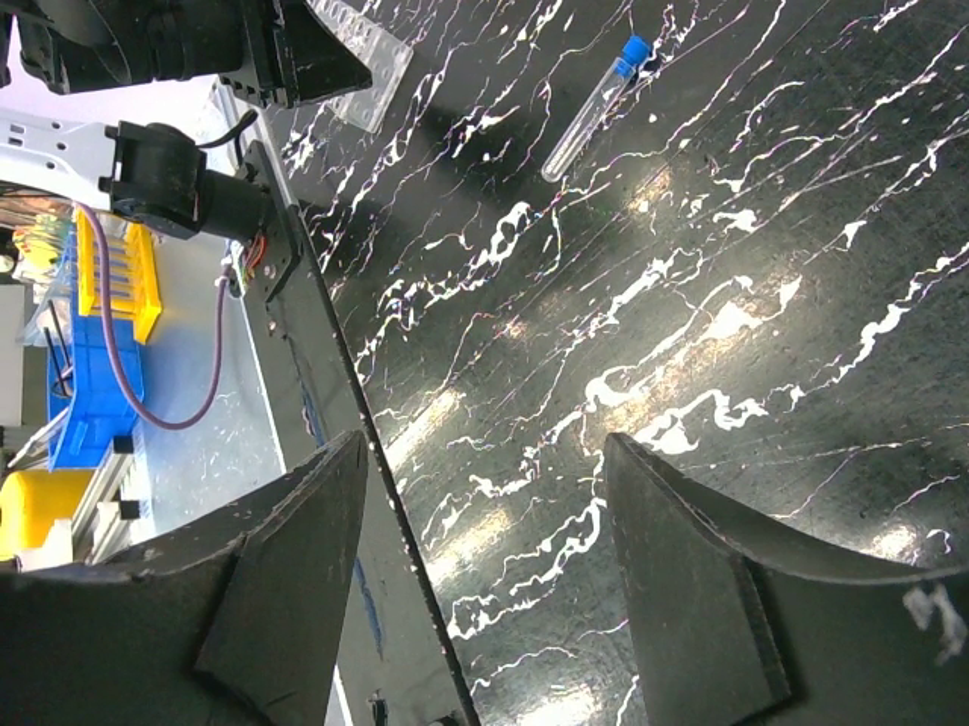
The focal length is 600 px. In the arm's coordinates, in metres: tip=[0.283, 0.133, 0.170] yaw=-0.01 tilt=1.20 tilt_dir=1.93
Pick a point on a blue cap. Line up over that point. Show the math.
Blue cap: pixel (638, 52)
Going straight down, the gripper lands at: (728, 460)
Offset right in the picture ≈ -0.026 m
Offset up in the picture ≈ 0.217 m
Picture right, in the arm's axes = (cos(yaw), sin(yaw)) = (cos(-0.01), sin(-0.01)) = (1.000, -0.010)
Picture up, in the arm's axes = (-sin(yaw), cos(yaw)) = (0.010, 1.000)
Move = offset right * picture right + offset up * picture up = -0.026 * (1.000, -0.010) + 0.217 * (0.010, 1.000) = (-0.024, 0.217) m
Goal = tip + move = (0.283, 0.133) + (-0.024, 0.217) = (0.259, 0.350) m
Distance to move = sqrt((-0.024)^2 + 0.217^2) = 0.218 m
Lined up before the move (within 0.02 m)? 0.218 >= 0.02, so no
